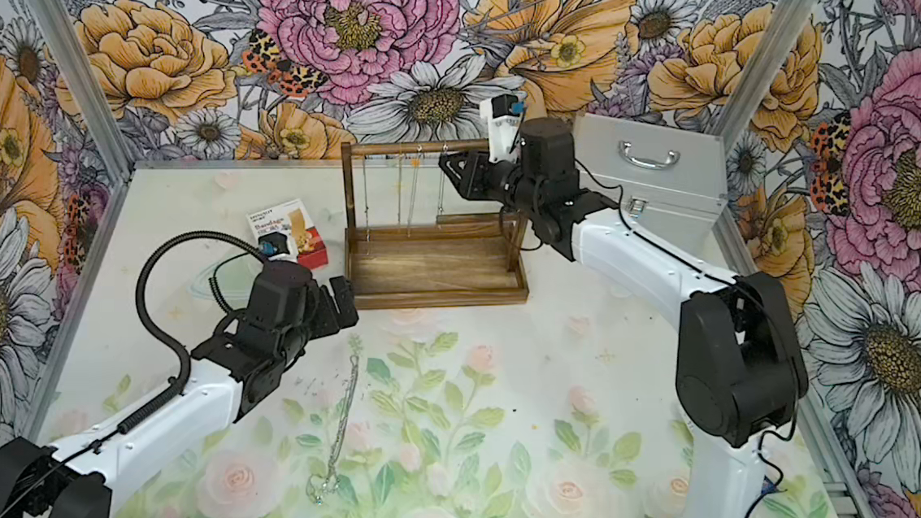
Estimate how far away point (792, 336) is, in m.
0.540
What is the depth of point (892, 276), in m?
0.830
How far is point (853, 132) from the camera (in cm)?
89.8
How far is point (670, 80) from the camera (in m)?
1.134
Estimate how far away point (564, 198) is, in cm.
73.6
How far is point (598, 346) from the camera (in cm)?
98.5
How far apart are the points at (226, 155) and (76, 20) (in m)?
0.363
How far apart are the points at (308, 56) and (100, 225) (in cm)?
53.2
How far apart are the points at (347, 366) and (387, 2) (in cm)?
58.8
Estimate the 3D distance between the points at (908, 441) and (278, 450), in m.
0.840
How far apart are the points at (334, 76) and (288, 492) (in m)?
0.691
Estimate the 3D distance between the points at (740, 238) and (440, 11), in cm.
71.6
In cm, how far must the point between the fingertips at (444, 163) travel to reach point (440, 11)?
27.8
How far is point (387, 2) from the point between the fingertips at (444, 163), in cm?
29.4
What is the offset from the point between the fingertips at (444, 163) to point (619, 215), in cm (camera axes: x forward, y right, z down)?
-24.6, 17.4, 8.1
